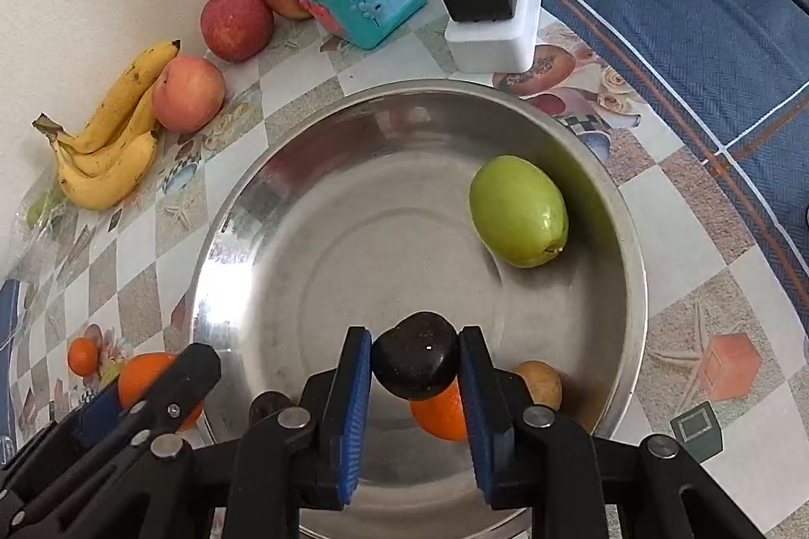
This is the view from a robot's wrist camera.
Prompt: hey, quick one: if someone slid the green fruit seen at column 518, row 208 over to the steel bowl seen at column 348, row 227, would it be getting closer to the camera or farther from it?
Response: farther

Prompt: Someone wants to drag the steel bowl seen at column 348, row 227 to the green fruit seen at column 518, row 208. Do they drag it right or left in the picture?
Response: right

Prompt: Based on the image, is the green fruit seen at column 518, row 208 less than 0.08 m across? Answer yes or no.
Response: yes

